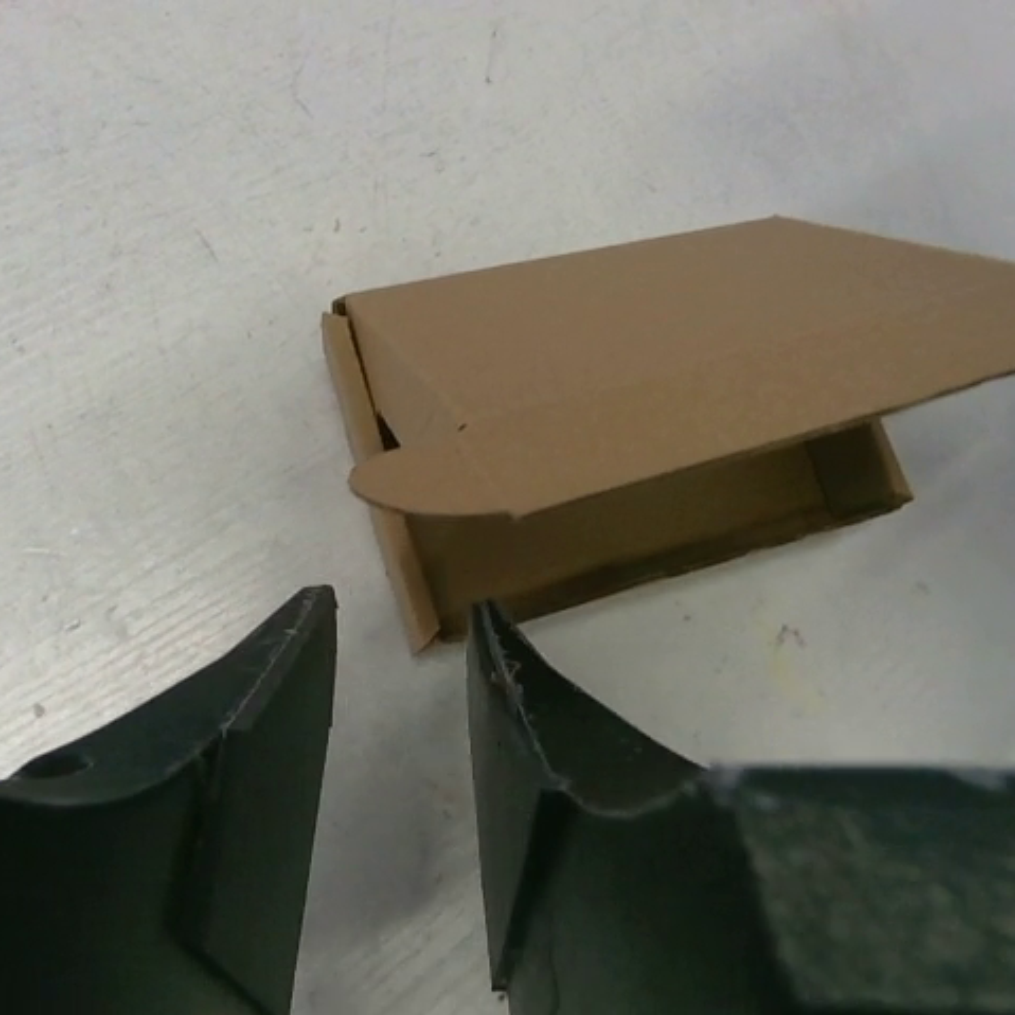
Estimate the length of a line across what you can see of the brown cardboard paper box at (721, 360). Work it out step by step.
Physical size ~ 8.6 cm
Edge pixels: (686, 233), (773, 543)
Size in pixels = sqrt((773 - 686)**2 + (543 - 233)**2) = 322 px
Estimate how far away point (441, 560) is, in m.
0.209
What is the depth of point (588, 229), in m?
0.243
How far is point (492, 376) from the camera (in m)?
0.152
